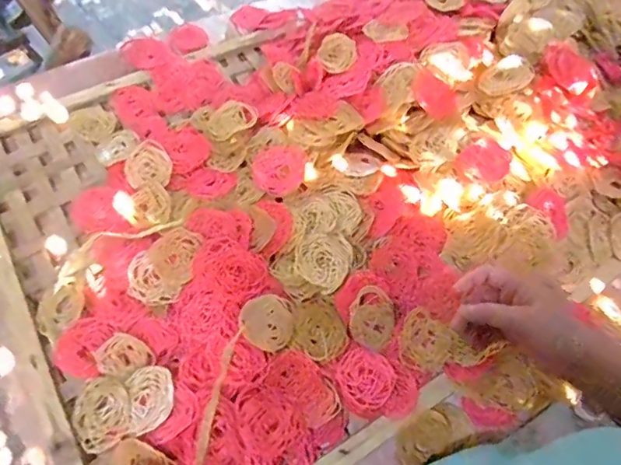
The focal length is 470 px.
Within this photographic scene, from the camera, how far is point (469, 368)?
51.8 cm

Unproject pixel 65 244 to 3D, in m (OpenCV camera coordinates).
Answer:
(-0.302, 0.015, 0.583)

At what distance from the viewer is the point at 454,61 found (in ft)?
2.08

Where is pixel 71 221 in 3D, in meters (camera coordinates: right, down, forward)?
(-0.302, -0.014, 0.598)

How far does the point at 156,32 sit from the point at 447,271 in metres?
1.73

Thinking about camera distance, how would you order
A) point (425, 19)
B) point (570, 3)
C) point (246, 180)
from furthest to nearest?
point (570, 3) → point (425, 19) → point (246, 180)

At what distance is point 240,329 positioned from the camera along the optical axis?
1.635 feet

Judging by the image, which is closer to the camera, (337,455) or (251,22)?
(337,455)

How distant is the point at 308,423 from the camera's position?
487 millimetres

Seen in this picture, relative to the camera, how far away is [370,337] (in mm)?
529

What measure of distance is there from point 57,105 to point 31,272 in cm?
26.3

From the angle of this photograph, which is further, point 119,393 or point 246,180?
point 246,180

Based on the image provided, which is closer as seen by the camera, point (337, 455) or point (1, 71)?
point (337, 455)

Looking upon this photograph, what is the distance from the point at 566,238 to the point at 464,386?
0.744 feet

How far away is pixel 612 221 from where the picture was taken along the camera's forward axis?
61.3 cm

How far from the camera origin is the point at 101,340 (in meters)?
0.51

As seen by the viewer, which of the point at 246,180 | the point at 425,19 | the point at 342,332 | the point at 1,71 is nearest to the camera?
the point at 342,332

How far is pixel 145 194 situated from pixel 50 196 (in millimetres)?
133

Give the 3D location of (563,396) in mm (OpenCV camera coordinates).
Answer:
(277, 180, 516)

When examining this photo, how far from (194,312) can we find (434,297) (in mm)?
275

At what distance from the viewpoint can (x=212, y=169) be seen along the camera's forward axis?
60.5cm

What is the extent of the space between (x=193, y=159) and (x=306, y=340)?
28.0cm

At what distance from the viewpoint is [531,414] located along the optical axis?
514 millimetres
